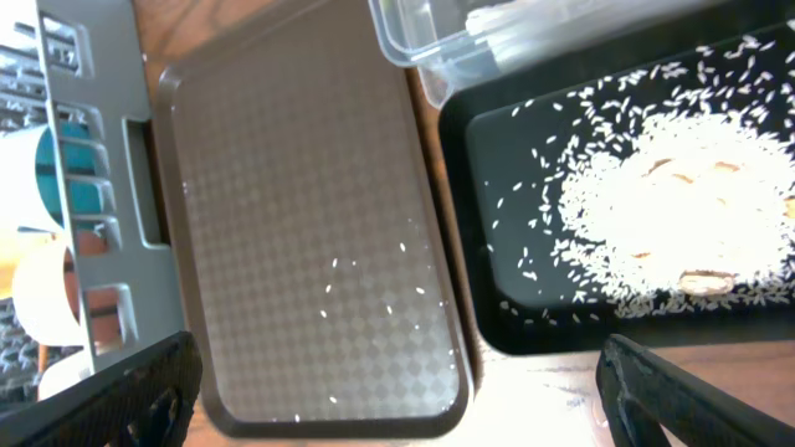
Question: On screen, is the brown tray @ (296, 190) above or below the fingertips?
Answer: Above.

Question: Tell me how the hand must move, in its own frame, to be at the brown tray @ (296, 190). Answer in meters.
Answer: Left: 0.096 metres; down: 0.062 metres; forward: 0.293 metres.

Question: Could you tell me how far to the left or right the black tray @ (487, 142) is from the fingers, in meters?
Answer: Right: 0.072 metres.

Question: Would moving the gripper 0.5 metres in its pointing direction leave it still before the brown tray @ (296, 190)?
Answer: No.

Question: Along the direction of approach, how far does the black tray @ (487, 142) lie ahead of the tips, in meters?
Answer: Around 0.241 metres.

